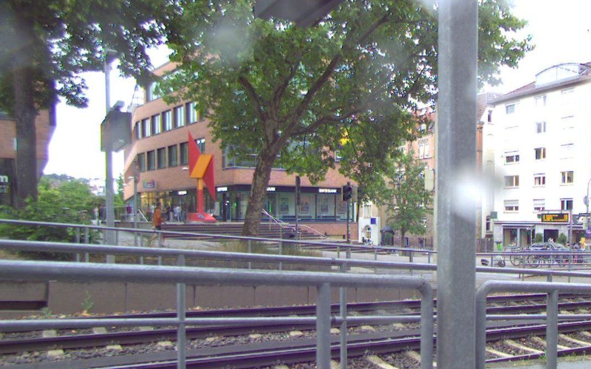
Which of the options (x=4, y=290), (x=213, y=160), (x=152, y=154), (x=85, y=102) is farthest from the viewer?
(x=152, y=154)

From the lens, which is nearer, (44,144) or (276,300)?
(276,300)

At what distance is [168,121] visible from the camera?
52979mm

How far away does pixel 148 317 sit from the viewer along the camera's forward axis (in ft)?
30.6

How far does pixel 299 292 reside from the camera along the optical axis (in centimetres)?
1163

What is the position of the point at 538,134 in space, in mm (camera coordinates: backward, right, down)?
(-58353, 26905, -5527)

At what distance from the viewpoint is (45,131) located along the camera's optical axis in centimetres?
2585

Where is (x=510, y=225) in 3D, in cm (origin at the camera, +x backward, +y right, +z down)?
(-6503, 2665, 471)

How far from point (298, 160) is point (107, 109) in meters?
16.9

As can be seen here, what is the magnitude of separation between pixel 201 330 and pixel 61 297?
3021 mm

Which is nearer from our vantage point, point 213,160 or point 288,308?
point 288,308

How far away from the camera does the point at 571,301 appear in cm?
1161

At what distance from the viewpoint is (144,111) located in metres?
58.1

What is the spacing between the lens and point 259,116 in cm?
1979

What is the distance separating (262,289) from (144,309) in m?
2.35

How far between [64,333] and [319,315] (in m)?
4.16

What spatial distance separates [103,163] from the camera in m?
12.0

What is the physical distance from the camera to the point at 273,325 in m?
8.63

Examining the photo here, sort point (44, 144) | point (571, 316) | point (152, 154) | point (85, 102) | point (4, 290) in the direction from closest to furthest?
point (4, 290), point (571, 316), point (85, 102), point (44, 144), point (152, 154)

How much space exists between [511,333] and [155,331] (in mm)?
5531

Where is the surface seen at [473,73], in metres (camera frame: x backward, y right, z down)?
(-2.09, 0.69, -0.41)

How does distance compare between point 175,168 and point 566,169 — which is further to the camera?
point 566,169

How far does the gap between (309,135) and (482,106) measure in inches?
936
